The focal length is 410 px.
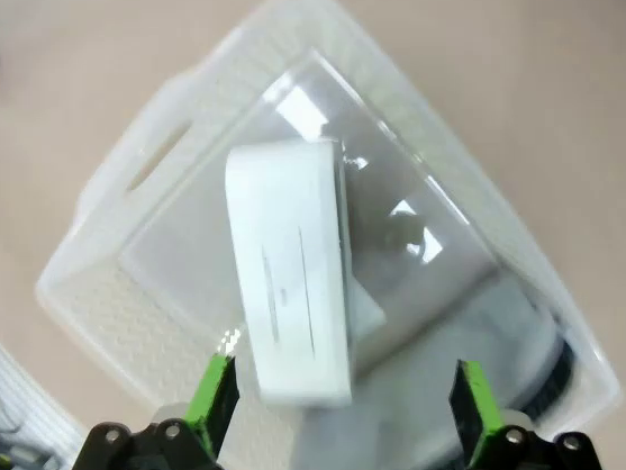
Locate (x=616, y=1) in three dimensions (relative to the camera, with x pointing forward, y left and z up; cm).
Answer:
(18.7, -20.4, 16.0)

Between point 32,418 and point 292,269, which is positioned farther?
point 32,418

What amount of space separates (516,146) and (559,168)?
34 millimetres

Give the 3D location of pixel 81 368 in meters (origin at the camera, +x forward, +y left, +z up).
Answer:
(0.304, 0.203, -0.115)

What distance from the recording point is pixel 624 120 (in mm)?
209

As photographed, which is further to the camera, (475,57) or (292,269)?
(475,57)

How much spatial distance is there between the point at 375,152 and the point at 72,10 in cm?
23.6

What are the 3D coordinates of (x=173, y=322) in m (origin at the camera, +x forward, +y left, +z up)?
(0.275, 0.100, -0.062)

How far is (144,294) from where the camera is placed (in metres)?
0.271

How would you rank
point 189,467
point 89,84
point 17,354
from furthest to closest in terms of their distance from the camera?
point 17,354
point 89,84
point 189,467

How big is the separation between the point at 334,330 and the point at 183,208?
0.426ft

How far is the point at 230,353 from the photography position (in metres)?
0.281

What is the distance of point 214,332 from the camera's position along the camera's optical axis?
27.8cm

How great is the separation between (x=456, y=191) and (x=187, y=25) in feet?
0.642

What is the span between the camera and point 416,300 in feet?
0.839

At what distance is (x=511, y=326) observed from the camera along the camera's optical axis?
0.620ft

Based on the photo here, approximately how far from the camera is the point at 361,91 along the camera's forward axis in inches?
8.86

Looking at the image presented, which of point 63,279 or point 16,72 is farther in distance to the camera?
point 16,72

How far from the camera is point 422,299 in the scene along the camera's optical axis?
25.5 cm

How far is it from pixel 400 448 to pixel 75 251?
0.207m

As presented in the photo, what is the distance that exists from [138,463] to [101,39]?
257 millimetres

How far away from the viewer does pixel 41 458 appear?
0.525 metres

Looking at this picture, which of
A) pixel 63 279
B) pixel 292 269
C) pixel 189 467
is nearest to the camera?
pixel 189 467
